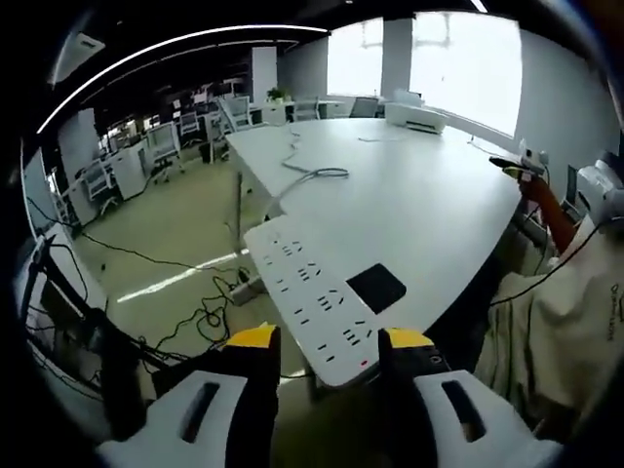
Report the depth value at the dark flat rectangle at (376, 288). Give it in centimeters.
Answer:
21.3 cm
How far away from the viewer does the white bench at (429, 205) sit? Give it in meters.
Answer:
0.356 m
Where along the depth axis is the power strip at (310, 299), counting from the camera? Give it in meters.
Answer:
0.190 m
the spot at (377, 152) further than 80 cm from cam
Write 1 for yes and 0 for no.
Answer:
0
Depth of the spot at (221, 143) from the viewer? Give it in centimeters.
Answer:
330.0 cm
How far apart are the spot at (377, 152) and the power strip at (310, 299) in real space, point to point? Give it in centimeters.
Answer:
56.6 cm
